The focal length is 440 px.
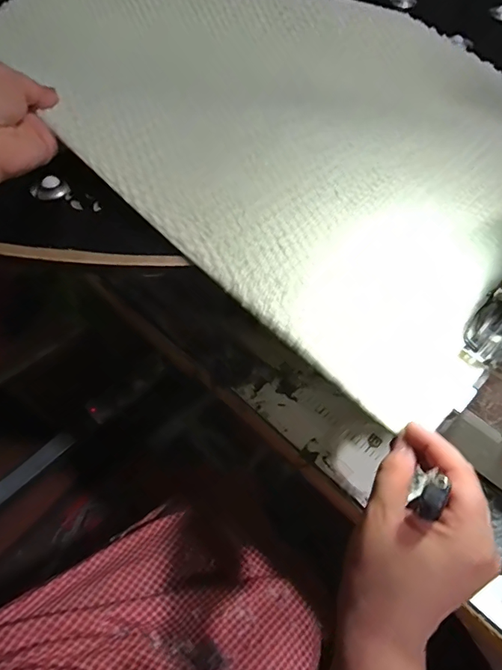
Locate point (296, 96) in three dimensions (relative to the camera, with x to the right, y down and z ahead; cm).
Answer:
(4.1, -21.0, 41.7)

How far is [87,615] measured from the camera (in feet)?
1.379

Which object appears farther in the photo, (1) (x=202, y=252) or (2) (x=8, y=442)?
(2) (x=8, y=442)

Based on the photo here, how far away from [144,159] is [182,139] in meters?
0.040

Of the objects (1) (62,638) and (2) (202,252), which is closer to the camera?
(2) (202,252)

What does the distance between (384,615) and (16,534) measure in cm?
99.7

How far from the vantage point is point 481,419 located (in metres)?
0.326

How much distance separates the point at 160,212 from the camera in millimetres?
335

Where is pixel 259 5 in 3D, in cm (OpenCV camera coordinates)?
(0.9, -34.5, 50.2)

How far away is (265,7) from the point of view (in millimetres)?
500

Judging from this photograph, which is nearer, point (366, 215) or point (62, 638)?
point (366, 215)

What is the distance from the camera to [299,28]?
0.484 m

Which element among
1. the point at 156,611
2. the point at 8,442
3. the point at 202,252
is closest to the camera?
the point at 202,252

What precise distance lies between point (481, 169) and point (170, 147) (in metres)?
0.262

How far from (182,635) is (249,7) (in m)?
0.668

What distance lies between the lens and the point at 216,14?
0.497m

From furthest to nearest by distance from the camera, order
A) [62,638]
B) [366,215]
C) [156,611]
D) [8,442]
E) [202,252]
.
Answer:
1. [8,442]
2. [156,611]
3. [62,638]
4. [366,215]
5. [202,252]

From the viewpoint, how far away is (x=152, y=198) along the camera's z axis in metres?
0.339

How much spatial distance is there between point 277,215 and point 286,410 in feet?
0.533

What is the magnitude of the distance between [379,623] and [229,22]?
1.826 feet

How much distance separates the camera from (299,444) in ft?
1.218

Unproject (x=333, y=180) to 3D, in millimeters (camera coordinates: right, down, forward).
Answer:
(67, -123, 372)

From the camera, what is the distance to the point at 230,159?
367 millimetres
